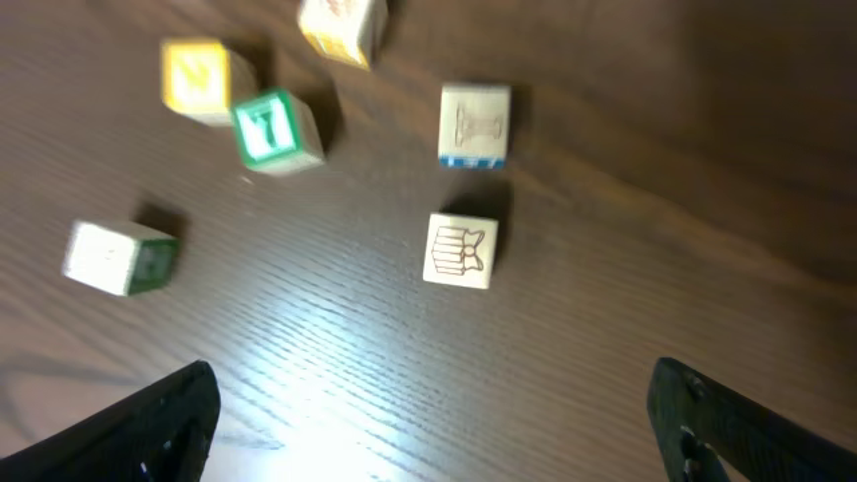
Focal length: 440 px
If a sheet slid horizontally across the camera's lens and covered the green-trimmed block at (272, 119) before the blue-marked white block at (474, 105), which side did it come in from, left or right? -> Left.
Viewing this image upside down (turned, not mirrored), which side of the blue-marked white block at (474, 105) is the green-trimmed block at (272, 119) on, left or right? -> Right.
